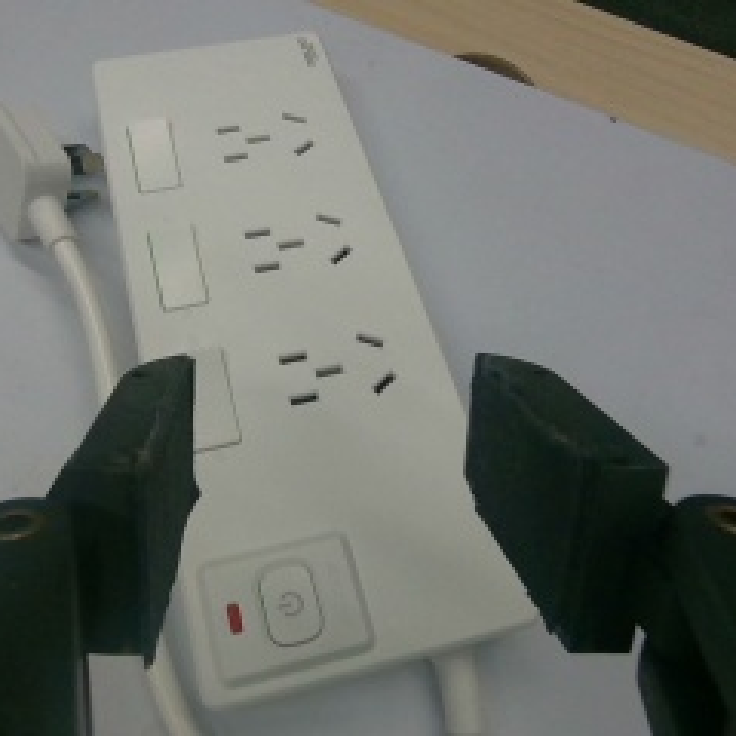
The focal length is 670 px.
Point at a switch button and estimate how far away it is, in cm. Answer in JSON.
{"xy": [289, 602], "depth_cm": 16.0}
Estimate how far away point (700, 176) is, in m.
0.256
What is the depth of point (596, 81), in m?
0.308
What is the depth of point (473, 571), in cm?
16.7
